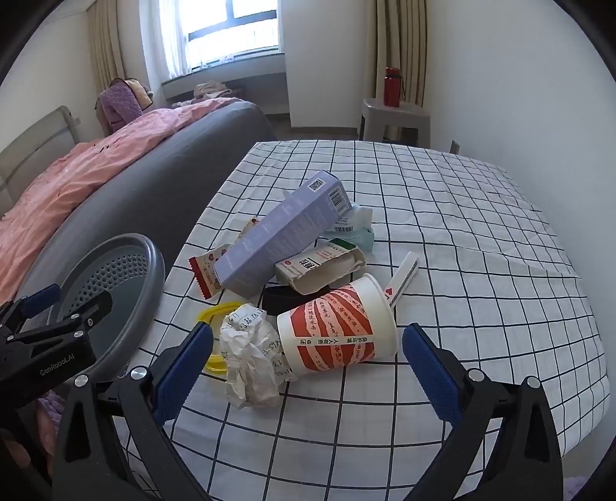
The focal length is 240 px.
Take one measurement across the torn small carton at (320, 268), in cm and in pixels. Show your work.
Physical span ~ 4.1 cm
Opposite edges: (311, 248), (328, 284)
Apparent span = sqrt((328 - 311)**2 + (284 - 248)**2) = 40 px
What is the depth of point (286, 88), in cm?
185.6
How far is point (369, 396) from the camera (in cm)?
17.1
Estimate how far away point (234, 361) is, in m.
0.136
